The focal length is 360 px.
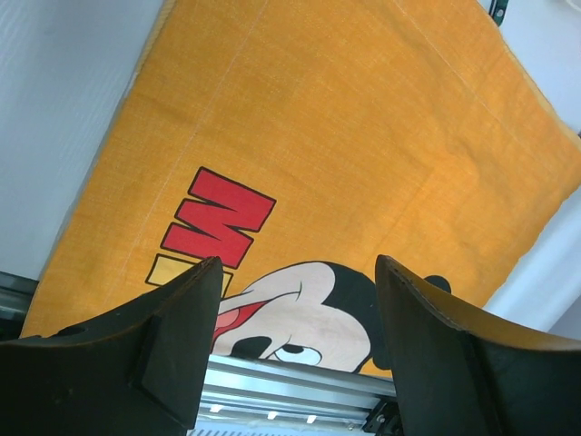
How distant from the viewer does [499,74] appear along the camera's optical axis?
1.164 ft

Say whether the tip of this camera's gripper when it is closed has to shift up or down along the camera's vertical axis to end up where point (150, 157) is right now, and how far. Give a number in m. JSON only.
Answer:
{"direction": "up", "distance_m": 0.063}

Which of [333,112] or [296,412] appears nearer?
[333,112]

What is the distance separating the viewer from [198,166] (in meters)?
0.272

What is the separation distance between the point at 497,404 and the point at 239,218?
0.860 ft

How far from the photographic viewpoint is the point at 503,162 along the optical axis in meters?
0.416

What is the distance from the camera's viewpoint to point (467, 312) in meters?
0.085

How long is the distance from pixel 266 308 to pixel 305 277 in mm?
52

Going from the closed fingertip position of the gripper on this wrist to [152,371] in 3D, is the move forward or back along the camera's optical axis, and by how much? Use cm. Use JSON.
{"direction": "back", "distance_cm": 6.9}

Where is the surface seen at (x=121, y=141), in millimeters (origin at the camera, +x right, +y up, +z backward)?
(-119, 53, -242)

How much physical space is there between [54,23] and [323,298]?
32.7cm

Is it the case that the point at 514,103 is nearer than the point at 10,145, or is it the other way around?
the point at 10,145

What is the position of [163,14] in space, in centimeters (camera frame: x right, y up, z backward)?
(-8.2, 12.8, -22.0)

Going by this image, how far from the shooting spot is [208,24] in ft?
0.759

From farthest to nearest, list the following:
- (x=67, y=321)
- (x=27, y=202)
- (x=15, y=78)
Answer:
(x=67, y=321)
(x=27, y=202)
(x=15, y=78)

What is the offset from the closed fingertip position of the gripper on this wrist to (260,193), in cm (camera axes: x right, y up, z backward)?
(-3.0, 4.0, -15.5)

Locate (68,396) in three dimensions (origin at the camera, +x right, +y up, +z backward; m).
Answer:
(-0.037, -0.029, -0.057)

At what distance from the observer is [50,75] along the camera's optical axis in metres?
0.211

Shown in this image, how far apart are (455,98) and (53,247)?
0.371 meters

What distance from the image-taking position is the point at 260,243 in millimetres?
329

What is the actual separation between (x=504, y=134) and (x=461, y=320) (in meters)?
0.391

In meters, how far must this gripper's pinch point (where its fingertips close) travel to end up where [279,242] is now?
0.189

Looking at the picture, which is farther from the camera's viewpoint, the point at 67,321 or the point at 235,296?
the point at 235,296

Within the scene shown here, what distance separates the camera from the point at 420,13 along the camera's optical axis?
290 millimetres

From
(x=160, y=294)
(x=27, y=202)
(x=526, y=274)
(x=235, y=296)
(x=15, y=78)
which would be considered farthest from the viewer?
(x=526, y=274)

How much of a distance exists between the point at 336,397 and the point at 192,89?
44.9 cm

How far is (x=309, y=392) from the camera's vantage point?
471 mm
